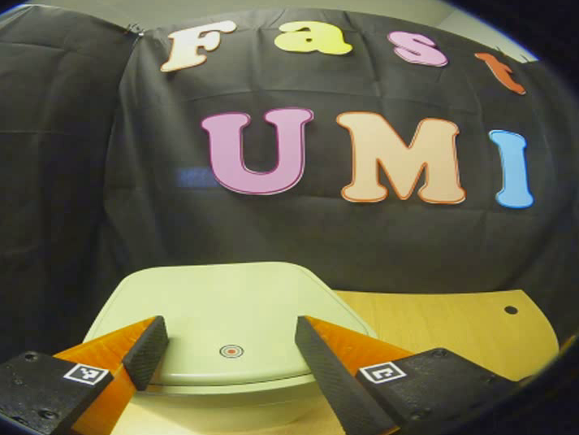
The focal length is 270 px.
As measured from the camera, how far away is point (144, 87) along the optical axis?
703mm

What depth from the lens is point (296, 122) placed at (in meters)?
0.648

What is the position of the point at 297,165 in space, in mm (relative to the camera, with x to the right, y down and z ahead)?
(25, -153, 660)

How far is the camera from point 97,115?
0.614 m

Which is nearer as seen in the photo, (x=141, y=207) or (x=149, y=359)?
(x=149, y=359)

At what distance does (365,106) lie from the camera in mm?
627

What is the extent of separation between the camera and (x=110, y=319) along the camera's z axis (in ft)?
0.486

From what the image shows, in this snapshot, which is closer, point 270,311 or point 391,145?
point 270,311

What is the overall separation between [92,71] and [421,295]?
4.439 feet

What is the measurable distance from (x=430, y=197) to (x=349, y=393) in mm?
665

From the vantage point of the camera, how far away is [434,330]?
51.7 cm

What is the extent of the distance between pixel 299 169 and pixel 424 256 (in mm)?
447

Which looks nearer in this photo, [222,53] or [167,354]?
[167,354]

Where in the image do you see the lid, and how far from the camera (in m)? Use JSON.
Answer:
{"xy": [233, 309], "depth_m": 0.192}

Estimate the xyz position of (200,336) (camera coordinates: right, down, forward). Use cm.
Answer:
(-5.7, 9.3, 15.1)

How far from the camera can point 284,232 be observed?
2.343ft

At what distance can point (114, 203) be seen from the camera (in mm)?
717

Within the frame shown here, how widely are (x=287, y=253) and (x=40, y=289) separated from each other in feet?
2.411
